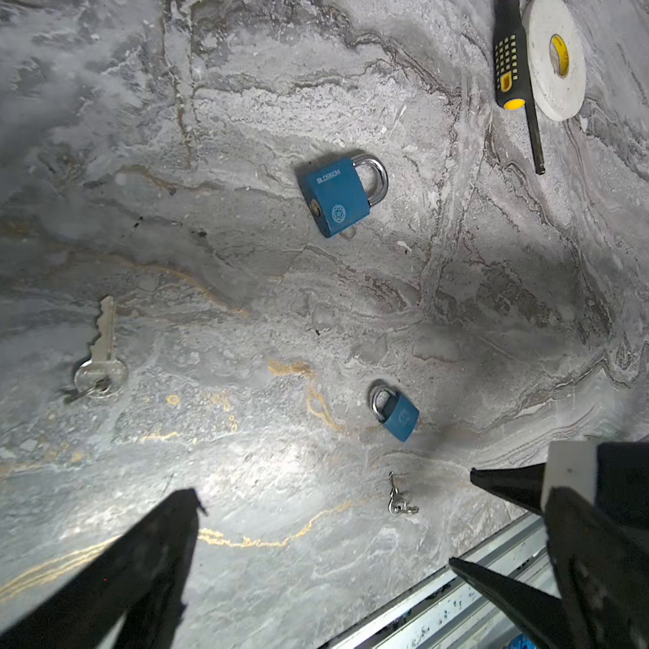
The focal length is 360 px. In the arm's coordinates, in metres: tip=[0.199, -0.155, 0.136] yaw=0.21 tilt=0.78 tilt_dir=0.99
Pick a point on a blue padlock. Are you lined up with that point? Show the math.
Blue padlock: pixel (331, 187)
Spot straight below the gripper: (234, 414)
Gap right in the image ≈ 0.050 m
Gap up in the image ≈ 0.123 m
Image right, in the arm's axes = (cos(yaw), sin(yaw)) = (cos(0.21), sin(0.21)) = (0.978, 0.208)
Image up, in the arm's axes = (-sin(yaw), cos(yaw)) = (-0.208, 0.978)
Move = gap right × image right + gap up × image up = 0.050 × (0.978, 0.208) + 0.123 × (-0.208, 0.978) = (0.023, 0.131) m
New position = tip + move = (0.199, -0.155) + (0.023, 0.131) = (0.222, -0.024) m
Length of the move = √(0.023² + 0.131²) = 0.133 m
Lined up (within 0.02 m)? 0.133 ≥ 0.02, so no
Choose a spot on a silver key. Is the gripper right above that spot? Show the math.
Silver key: pixel (104, 366)
Spot straight below the gripper: (234, 414)
Gap right in the image ≈ -0.058 m
Gap up in the image ≈ 0.029 m
Image right, in the arm's axes = (cos(yaw), sin(yaw)) = (cos(0.21), sin(0.21)) = (0.978, 0.208)
Image up, in the arm's axes = (-sin(yaw), cos(yaw)) = (-0.208, 0.978)
Move = gap right × image right + gap up × image up = -0.058 × (0.978, 0.208) + 0.029 × (-0.208, 0.978) = (-0.063, 0.016) m
New position = tip + move = (0.199, -0.155) + (-0.063, 0.016) = (0.136, -0.139) m
Length of the move = √((-0.063)² + 0.016²) = 0.065 m
Lined up (within 0.02 m)? 0.065 ≥ 0.02, so no
